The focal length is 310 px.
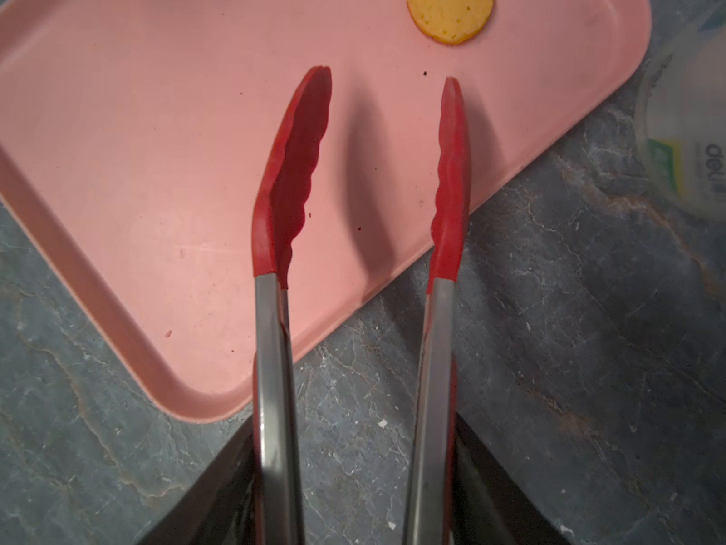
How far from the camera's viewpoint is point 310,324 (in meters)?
0.161

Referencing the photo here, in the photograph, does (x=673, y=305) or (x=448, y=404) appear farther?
(x=673, y=305)

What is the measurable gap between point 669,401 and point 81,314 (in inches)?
12.65

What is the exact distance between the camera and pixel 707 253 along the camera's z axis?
0.166m

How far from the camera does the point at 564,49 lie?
156 mm

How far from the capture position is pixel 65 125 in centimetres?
15.6

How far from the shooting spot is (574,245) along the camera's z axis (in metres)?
0.165

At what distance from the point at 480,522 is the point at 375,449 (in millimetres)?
109

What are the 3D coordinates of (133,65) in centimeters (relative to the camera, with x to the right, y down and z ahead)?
(-12.2, -10.2, 15.5)

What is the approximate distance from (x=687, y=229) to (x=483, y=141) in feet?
0.384

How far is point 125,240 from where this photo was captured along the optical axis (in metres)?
0.160

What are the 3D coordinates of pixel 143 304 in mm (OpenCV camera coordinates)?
(-118, 16, 161)

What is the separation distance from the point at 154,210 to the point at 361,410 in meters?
0.150

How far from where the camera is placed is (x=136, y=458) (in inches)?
6.59

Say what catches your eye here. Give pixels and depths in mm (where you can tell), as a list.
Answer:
- blurred tape roll (718, 123)
- lone cookie (449, 21): 149 mm

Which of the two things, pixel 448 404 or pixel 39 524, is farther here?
pixel 39 524

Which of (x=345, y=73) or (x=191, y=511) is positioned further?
(x=345, y=73)

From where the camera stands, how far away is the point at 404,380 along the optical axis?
16.7 centimetres
